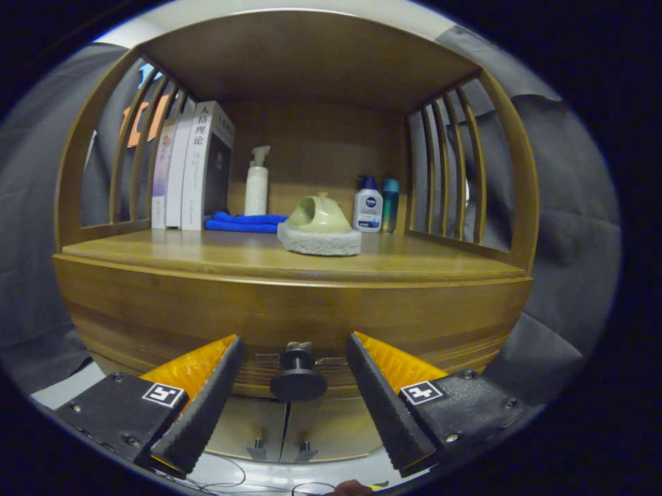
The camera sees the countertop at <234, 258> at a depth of fifteen centimetres.
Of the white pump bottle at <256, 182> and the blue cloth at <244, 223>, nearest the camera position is the blue cloth.
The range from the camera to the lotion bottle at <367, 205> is forty-six centimetres.
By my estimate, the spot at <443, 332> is sixteen centimetres from the camera.
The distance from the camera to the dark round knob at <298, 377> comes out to ten centimetres.
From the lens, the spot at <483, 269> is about eighteen centimetres away.
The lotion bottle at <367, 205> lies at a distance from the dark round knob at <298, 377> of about forty-two centimetres.
